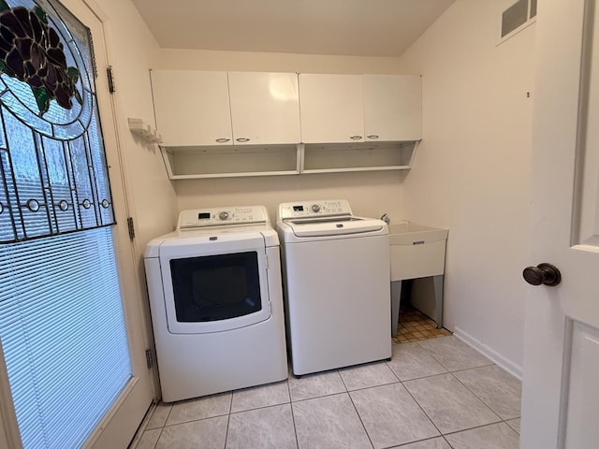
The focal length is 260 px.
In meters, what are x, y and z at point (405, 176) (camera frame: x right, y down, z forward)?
(1.04, -0.47, 2.57)

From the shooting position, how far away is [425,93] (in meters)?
2.17

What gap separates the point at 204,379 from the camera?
1545 mm

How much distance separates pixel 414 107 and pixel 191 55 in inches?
75.3

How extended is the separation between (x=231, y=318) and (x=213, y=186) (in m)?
1.25

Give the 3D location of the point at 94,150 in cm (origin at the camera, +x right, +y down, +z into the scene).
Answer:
(-92, -33, 118)

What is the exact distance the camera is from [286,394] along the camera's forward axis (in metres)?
1.57

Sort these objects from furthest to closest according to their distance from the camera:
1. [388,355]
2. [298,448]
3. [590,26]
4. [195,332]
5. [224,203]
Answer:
[224,203], [388,355], [195,332], [298,448], [590,26]

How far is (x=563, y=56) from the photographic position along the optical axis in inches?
24.7

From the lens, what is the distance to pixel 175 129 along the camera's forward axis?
1929 mm

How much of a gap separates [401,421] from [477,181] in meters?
1.50

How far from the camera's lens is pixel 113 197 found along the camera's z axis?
128 cm

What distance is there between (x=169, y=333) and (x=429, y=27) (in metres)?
2.81

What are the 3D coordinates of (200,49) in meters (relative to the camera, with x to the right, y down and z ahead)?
(-0.82, -1.46, 2.18)

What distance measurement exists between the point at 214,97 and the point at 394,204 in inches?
74.6

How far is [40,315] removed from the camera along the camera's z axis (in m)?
0.88

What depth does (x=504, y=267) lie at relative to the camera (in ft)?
5.30

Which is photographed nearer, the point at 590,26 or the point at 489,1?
the point at 590,26

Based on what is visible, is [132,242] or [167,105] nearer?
[132,242]

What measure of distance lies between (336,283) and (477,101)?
1470 mm

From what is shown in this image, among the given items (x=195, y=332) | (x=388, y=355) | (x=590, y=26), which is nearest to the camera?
(x=590, y=26)

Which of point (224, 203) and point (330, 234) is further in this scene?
point (224, 203)

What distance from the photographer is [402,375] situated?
1.67 metres
